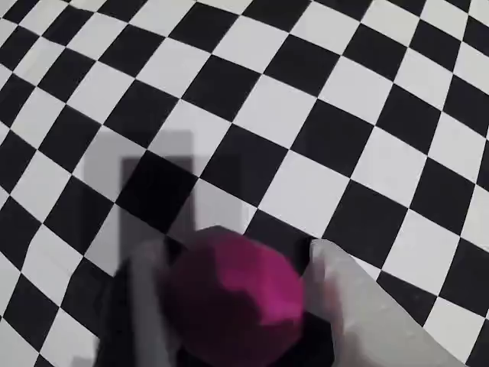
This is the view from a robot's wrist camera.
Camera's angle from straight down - 19°
